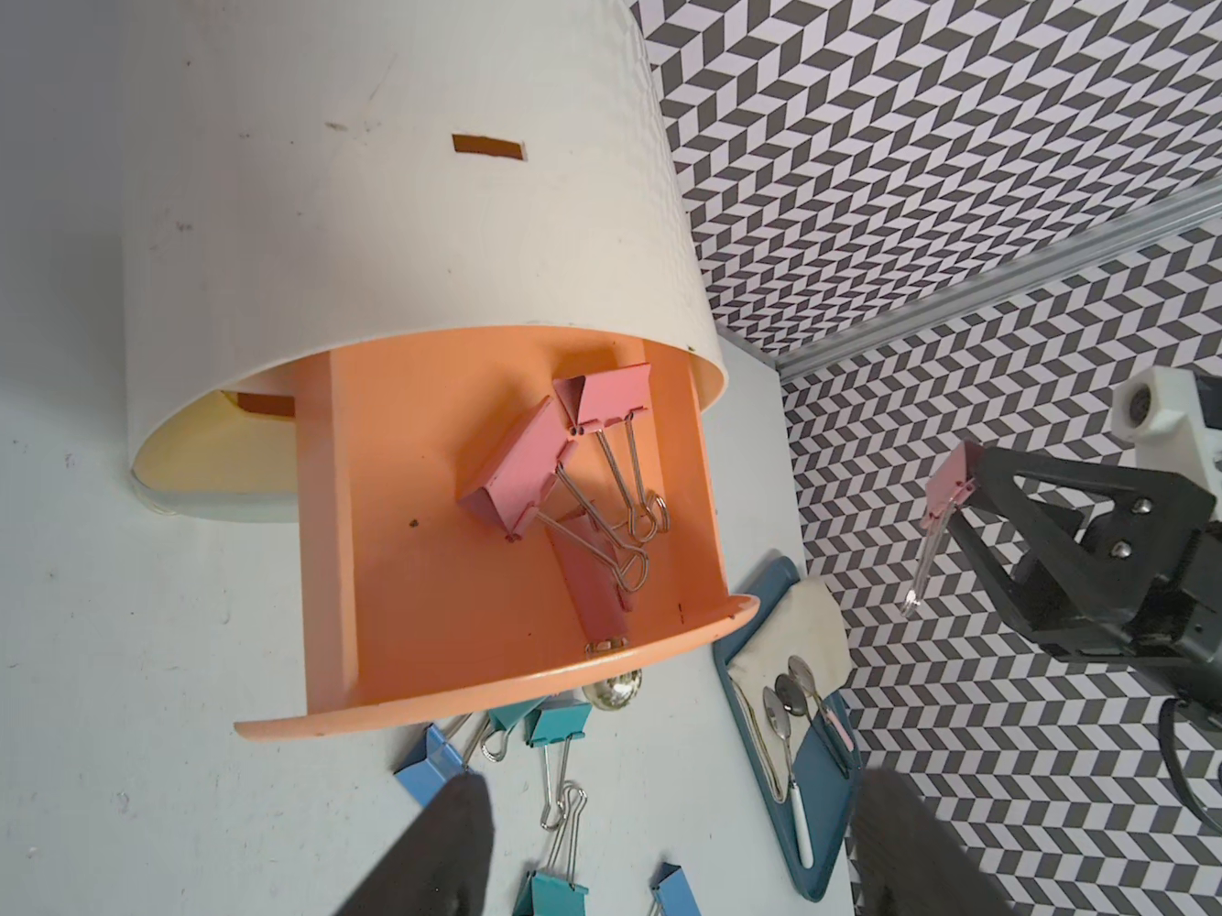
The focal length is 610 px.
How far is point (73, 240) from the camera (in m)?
0.300
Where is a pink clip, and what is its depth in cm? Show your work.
Location: (515, 483)
Edges: (487, 522), (561, 420)
Apparent size = √((561 − 487)² + (522 − 420)²) = 126 px
Physical size ≈ 5.2 cm
Distance from the camera = focal length × physical size / apparent size = 610 × 5.2 / 126 = 25.2 cm
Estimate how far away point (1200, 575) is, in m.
0.242
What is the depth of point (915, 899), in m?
0.065
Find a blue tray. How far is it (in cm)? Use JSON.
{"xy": [826, 792], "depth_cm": 74.3}
